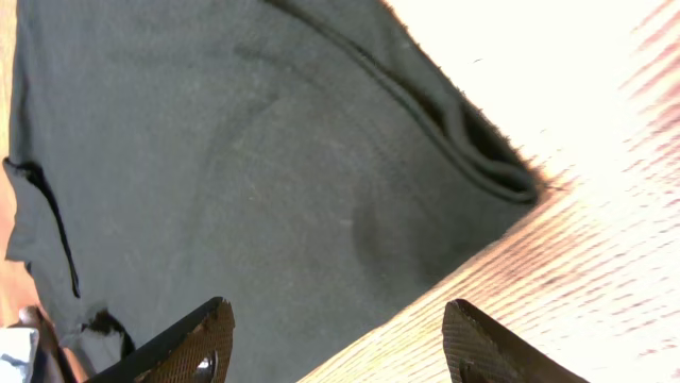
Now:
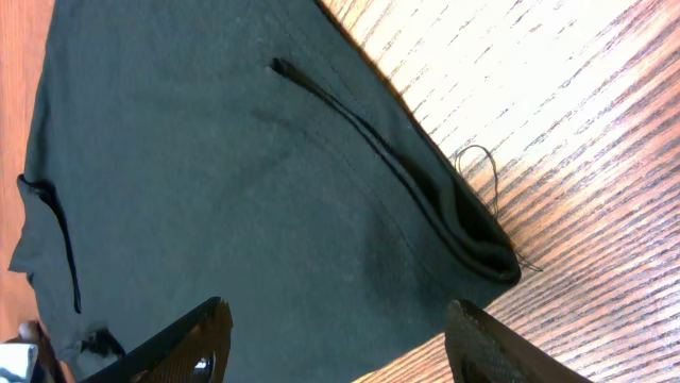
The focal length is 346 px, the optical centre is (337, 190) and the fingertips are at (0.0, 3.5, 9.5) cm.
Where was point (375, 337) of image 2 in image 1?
[380, 286]
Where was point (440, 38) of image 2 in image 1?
out of view
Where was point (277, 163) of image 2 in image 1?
[266, 106]
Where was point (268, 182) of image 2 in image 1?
[257, 129]
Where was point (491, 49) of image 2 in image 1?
out of view
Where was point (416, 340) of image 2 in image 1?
[423, 285]
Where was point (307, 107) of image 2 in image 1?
[293, 36]
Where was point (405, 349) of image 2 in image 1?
[413, 295]
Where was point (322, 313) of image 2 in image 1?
[321, 267]
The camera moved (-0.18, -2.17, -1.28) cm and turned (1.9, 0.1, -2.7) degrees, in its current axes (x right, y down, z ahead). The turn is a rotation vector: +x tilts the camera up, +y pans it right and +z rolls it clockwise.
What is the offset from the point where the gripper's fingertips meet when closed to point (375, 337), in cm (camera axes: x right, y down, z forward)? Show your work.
In image 1: (380, 286)
Lens distortion: small
Without the rotation = (380, 286) rotated by (-1.9, -0.1, 2.7) degrees = (375, 300)
Parallax in y = 300 - 337 = -37 px
Pixels from centre = 300 - 190 = 110 px
Depth = (focal length * move down - pixels from centre * move ahead) / parallax = (346 * (-2.17) - 110 * (-1.28)) / (-37) = (-750.82 - (-140.8)) / (-37) = -610.02 / (-37) = 16.5 cm
Right of the camera = (x - centre x) * depth / focal length = (375 - 337) * 16.5 / 346 = 1.8 cm
Down from the camera = (y - centre y) * depth / focal length = (337 - 190) * 16.5 / 346 = 7.0 cm
From the fingertips = (right, down, depth) - fingertips = (1.8, 7.0, 16.5) - (0.0, 3.5, 9.5) = (1.8, 3.5, 7.0) cm
Between the fingers? no
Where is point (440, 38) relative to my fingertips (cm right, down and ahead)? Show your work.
In image 1: out of view, so can't triangulate
Estimated depth: about 12.0 cm
Right of the camera = (x - centre x) * depth / focal length = (440 - 337) * 12.0 / 346 = 3.6 cm
Down from the camera = (y - centre y) * depth / focal length = (38 - 190) * 12.0 / 346 = -5.3 cm
From the fingertips = (right, down, depth) - fingertips = (3.6, -5.3, 12.0) - (0.0, 3.5, 9.5) = (3.6, -8.8, 2.5) cm
Between the fingers? no
